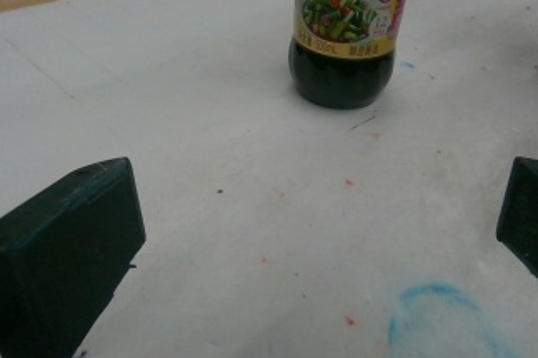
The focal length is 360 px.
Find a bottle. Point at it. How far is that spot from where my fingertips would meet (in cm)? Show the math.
Where the fingertips would meet: at (317, 177), depth: about 10.8 cm
Bottle: at (347, 22), depth: about 18.4 cm
Forward = object depth - fingertip depth = 18.4 - 10.8 = 7.6 cm
Right of the fingertips: about 1.9 cm
Down from the fingertips: about -8.3 cm
Total distance = sqrt(forward^2 + right^2 + down^2) = sqrt(7.6^2 + 1.9^2 + (-8.3)^2) = 11.4 cm
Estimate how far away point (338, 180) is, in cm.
18.4
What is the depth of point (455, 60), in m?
0.28
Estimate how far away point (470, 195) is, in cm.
18.2
